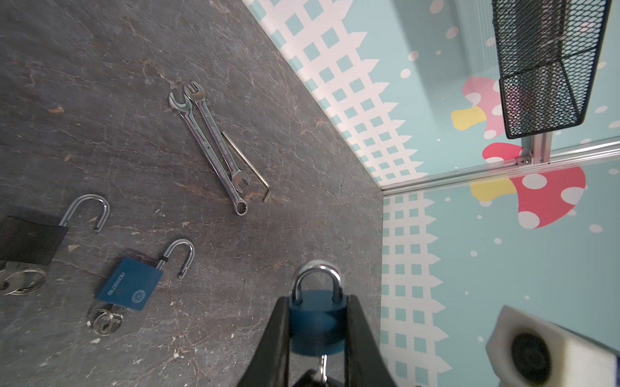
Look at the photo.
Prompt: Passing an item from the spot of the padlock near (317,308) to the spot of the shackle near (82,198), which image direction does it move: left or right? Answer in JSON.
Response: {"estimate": "left"}

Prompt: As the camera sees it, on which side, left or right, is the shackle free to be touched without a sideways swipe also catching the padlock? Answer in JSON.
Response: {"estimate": "left"}

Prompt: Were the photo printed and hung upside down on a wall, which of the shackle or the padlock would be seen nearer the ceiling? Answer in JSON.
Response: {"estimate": "the padlock"}

